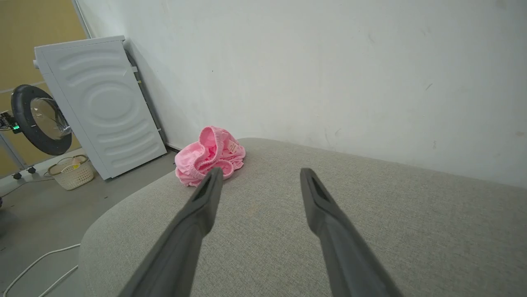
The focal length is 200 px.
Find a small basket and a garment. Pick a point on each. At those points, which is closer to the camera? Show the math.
Small basket: pixel (72, 171), depth: about 145.7 cm
Garment: pixel (208, 155), depth: about 41.4 cm
Compare the depths: 41.4 < 145.7
Closer to the camera: garment
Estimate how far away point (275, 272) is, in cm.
22.4
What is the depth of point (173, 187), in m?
0.454
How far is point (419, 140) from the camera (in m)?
0.456
